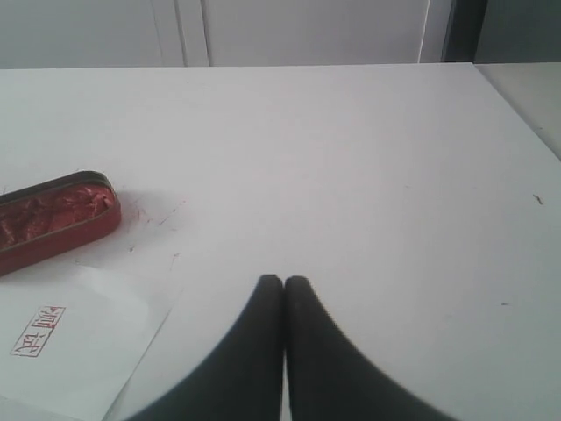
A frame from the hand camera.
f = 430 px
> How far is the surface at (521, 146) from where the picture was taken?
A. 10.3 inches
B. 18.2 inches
B
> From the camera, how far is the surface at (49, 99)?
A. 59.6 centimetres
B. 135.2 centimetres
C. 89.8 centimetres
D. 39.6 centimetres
A
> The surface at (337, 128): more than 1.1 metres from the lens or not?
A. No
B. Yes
A
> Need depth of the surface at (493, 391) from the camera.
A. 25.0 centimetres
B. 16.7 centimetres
A
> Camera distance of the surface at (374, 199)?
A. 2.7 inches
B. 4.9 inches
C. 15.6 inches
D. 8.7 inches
C
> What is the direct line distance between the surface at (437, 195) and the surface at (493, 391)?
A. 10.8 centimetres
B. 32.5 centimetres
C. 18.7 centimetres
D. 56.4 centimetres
C
